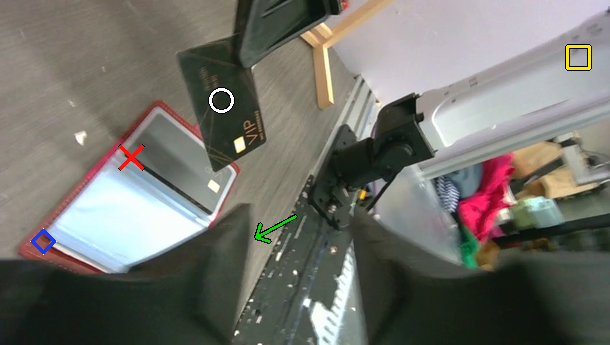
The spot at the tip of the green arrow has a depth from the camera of 0.32 metres.
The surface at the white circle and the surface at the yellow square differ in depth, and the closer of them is the surface at the white circle.
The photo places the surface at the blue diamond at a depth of 0.19 metres.
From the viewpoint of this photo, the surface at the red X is 0.24 metres away.
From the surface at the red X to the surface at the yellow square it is 0.40 metres.
